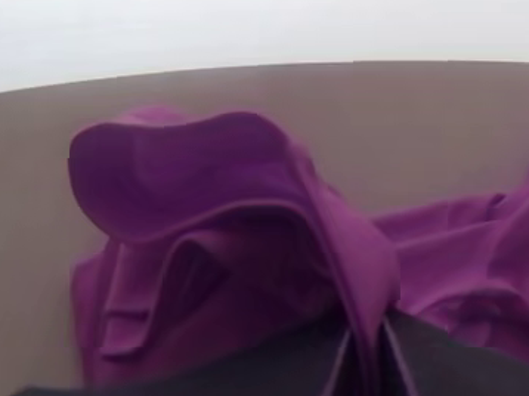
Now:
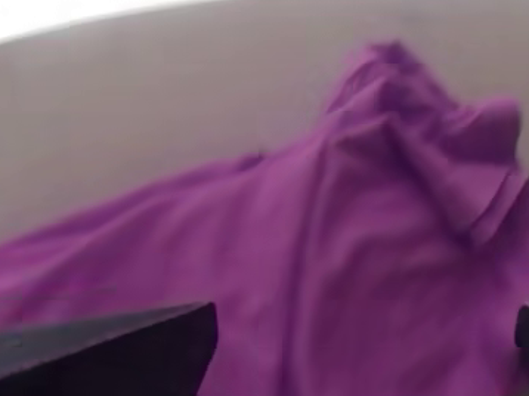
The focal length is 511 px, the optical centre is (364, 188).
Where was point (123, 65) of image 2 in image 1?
[404, 103]
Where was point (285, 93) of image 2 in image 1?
[507, 145]
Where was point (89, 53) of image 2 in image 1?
[378, 88]
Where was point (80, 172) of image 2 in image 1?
[380, 182]
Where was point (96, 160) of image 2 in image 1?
[391, 175]
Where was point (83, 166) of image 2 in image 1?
[382, 178]
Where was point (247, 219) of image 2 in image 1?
[493, 237]
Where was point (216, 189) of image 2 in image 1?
[475, 213]
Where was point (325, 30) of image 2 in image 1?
out of view
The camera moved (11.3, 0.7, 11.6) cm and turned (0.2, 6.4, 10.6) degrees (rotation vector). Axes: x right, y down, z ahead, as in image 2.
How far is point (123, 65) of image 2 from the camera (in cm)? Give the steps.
In image 1: (404, 103)
Lens distortion: too large to triangulate
Estimated depth ≈ 26.1 cm
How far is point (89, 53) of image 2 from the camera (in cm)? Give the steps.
In image 1: (378, 88)
Lens distortion: too large to triangulate
Estimated depth ≈ 25.4 cm
